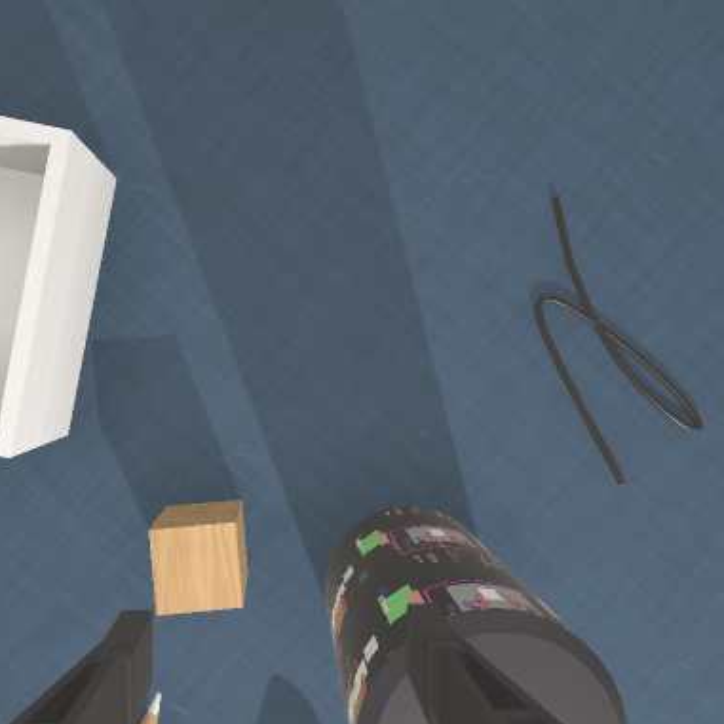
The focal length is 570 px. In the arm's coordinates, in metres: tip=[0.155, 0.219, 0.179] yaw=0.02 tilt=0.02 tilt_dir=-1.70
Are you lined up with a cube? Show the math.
Cube: at (198, 557)
Where the gripper would land: (280, 513)
Offset right in the image ≈ -0.032 m
Offset up in the image ≈ -0.006 m
Image right, in the arm's axes = (cos(yaw), sin(yaw)) = (cos(0.02), sin(0.02)) = (1.000, 0.020)
Image up, in the arm's axes = (-sin(yaw), cos(yaw)) = (-0.020, 1.000)
Move = offset right * image right + offset up * image up = -0.032 * (1.000, 0.020) + (-0.006) * (-0.020, 1.000) = (-0.032, -0.007) m
New position = tip + move = (0.155, 0.219) + (-0.032, -0.007) = (0.123, 0.212) m
Distance to move = sqrt((-0.032)^2 + (-0.007)^2) = 0.033 m
Lined up (within 0.02 m)? 0.033 >= 0.02, so no
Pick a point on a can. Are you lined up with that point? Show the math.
Can: at (474, 603)
Where the gripper would land: (280, 513)
Offset right in the image ≈ 0.053 m
Offset up in the image ≈ 0.004 m
Image right, in the arm's axes = (cos(yaw), sin(yaw)) = (cos(0.02), sin(0.02)) = (1.000, 0.020)
Image up, in the arm's axes = (-sin(yaw), cos(yaw)) = (-0.020, 1.000)
Move = offset right * image right + offset up * image up = 0.053 * (1.000, 0.020) + 0.004 * (-0.020, 1.000) = (0.053, 0.005) m
New position = tip + move = (0.155, 0.219) + (0.053, 0.005) = (0.208, 0.224) m
Distance to move = sqrt(0.053^2 + 0.005^2) = 0.053 m
Lined up (within 0.02 m)? 0.053 >= 0.02, so no
